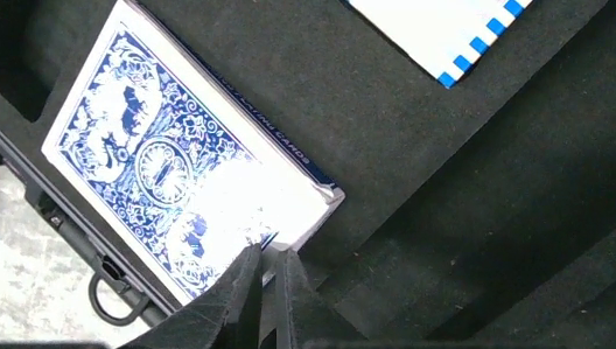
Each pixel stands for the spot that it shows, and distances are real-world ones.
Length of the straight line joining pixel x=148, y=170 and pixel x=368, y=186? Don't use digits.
Seven centimetres
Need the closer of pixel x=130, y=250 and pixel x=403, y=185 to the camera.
Pixel x=403, y=185
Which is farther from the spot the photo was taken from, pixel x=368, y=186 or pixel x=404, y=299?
Pixel x=404, y=299
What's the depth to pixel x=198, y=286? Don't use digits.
Seventeen centimetres
